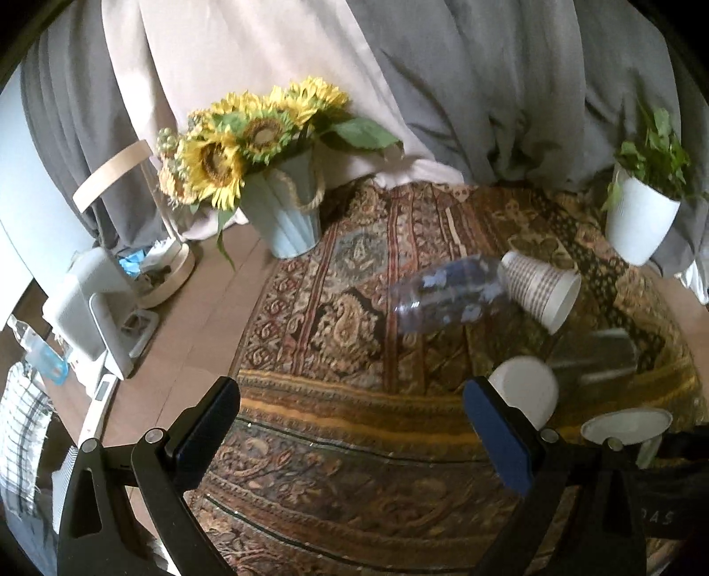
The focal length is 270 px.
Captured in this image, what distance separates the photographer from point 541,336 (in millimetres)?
255

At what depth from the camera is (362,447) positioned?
0.224 m

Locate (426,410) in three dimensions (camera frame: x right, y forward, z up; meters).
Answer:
(0.071, 0.237, -0.104)

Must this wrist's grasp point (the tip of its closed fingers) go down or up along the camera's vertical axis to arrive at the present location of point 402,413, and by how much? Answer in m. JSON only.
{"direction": "down", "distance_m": 0.072}

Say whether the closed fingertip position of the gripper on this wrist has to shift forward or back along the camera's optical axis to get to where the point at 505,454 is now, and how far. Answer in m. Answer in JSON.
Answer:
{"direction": "back", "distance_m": 0.063}

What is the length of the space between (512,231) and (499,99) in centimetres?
22.2

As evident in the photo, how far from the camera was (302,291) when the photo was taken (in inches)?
14.94

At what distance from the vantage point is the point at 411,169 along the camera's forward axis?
47.5cm

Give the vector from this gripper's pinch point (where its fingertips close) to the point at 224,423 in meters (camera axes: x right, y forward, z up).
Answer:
(-0.049, -0.041, -0.013)

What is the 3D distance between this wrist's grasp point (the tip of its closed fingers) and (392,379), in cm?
14.9

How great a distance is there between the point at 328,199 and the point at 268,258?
0.529 feet

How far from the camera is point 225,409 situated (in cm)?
9.2

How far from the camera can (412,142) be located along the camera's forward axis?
16.67 inches

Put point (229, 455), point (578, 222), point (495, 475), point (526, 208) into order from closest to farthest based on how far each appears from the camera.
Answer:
point (495, 475)
point (229, 455)
point (578, 222)
point (526, 208)

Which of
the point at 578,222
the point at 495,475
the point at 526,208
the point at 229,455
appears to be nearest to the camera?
the point at 495,475

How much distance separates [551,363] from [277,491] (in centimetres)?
30.8

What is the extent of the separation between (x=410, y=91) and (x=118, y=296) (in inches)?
23.54

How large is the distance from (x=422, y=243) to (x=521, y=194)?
0.816ft

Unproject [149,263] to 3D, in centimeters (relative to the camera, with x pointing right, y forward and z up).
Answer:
(-43.1, 46.3, 8.0)

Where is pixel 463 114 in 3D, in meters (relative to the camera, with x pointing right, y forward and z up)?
(0.173, 0.323, 0.288)

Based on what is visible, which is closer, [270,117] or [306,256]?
[270,117]

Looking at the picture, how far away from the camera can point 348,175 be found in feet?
1.526

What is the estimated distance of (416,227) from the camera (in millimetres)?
431

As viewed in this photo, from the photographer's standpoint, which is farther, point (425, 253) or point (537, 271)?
point (425, 253)

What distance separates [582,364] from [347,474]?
10.78 inches

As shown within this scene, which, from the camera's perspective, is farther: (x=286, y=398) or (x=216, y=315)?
(x=216, y=315)

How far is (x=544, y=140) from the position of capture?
29.0 centimetres
